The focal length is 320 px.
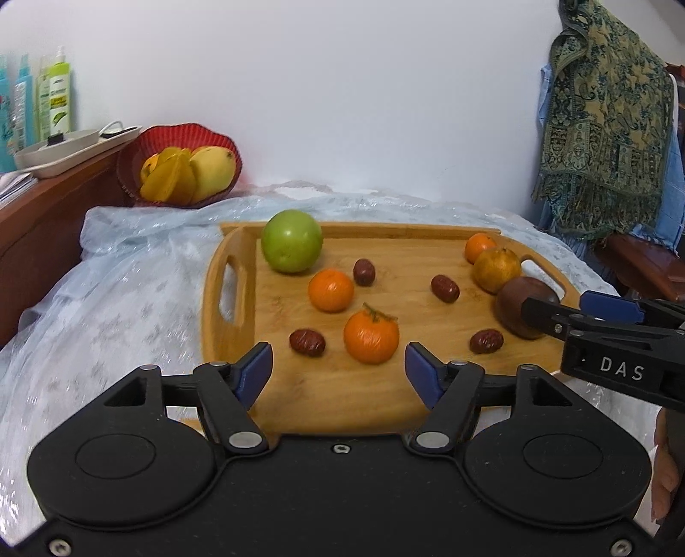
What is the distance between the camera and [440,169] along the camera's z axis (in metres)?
0.686

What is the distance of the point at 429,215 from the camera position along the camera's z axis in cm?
53.1

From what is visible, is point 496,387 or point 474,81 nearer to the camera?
point 496,387

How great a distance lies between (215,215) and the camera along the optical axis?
15.48 inches

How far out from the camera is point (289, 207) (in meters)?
0.467

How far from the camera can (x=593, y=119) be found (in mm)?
502

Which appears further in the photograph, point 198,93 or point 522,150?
point 522,150

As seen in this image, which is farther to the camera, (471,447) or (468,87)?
(468,87)

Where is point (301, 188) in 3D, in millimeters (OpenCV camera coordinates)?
(-76, -158, 604)

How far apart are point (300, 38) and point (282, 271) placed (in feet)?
1.628

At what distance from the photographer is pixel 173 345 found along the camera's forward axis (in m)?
0.220

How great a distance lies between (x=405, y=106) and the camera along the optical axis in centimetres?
60.2

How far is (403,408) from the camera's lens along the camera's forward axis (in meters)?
0.174

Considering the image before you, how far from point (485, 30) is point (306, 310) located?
0.707 metres

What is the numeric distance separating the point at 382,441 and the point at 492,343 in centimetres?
20.7

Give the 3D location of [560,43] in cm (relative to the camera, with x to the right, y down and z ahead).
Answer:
(53.8, -55.4, 48.9)

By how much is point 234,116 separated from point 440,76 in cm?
43.8
